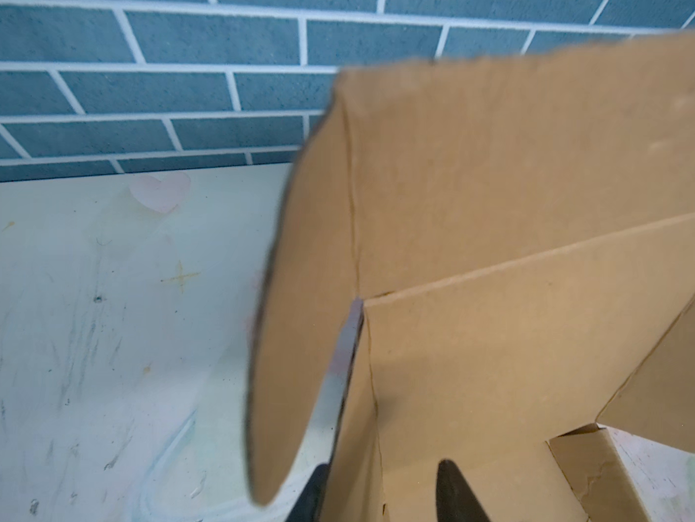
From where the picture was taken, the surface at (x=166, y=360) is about 27.4 centimeters away.
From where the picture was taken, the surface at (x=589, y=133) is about 5.7 centimeters away.
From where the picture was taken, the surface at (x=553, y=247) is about 8.1 centimeters away.
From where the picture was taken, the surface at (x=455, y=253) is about 7.3 centimeters away.
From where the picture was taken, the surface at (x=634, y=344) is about 14.1 centimeters away.
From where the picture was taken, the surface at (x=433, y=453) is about 17.4 centimeters away.
